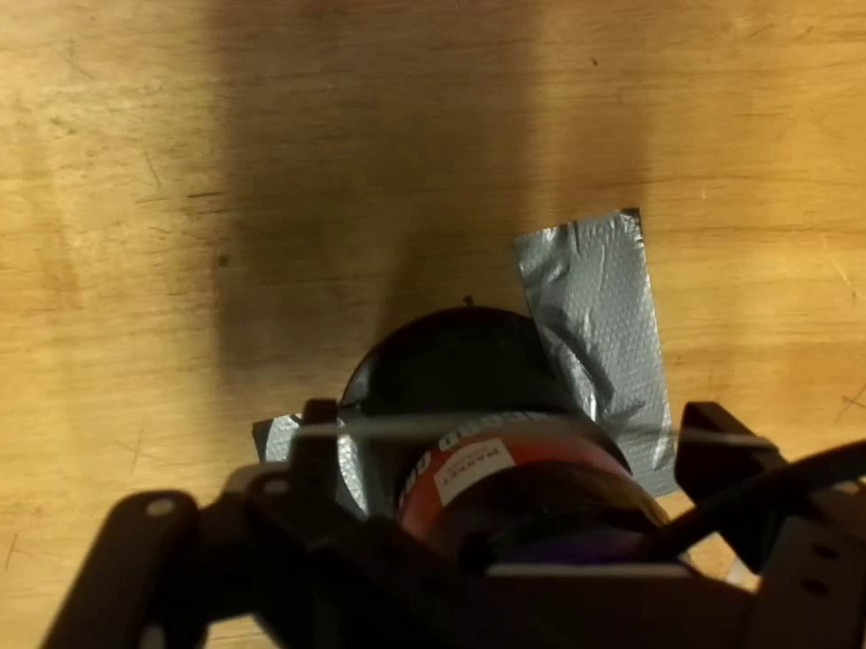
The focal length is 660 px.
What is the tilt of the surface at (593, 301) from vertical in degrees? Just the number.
89
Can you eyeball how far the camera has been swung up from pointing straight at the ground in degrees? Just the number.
18
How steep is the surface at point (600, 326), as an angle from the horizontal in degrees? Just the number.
0
